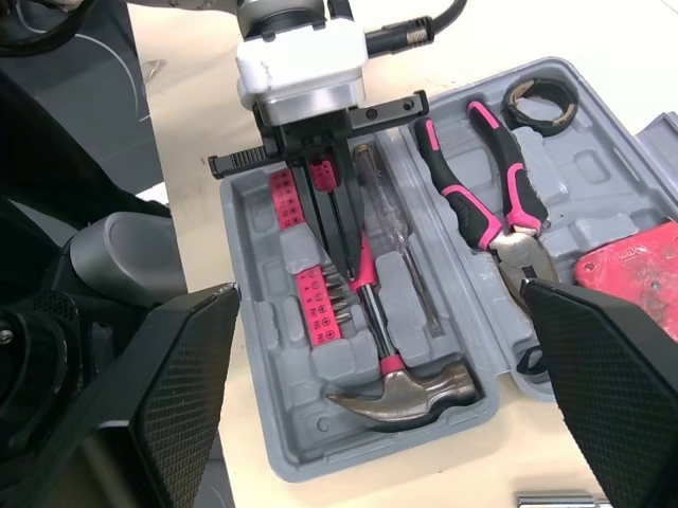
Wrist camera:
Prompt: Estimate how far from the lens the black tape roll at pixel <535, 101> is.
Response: 28.2 cm

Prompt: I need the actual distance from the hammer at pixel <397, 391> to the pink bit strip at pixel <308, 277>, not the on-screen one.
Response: 8.1 cm

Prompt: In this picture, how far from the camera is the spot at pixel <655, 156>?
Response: 24.8 cm

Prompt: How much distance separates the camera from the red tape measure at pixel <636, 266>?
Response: 21.5 cm

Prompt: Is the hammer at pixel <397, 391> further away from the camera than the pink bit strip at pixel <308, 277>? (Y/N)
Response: N

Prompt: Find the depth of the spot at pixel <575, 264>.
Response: 22.7 cm

